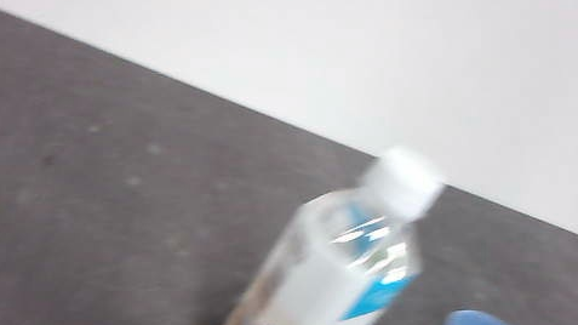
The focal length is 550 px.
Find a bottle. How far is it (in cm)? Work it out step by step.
Position in the image: (347, 255)
Edge pixels: (282, 234), (387, 304)
Size in pixels = sqrt((387 - 282)**2 + (304 - 234)**2) = 126 px
Actual size ~ 5.9 cm
Distance from the camera = focal length * actual size / size in pixels = 550 * 5.9 / 126 = 25.8 cm
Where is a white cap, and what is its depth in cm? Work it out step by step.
Position in the image: (402, 183)
Edge pixels: (374, 162), (431, 206)
Size in pixels = sqrt((431 - 374)**2 + (206 - 162)**2) = 72 px
Actual size ~ 3.1 cm
Distance from the camera = focal length * actual size / size in pixels = 550 * 3.1 / 72 = 23.7 cm
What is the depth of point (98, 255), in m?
0.423
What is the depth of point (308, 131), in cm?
80.5
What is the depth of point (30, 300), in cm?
36.3
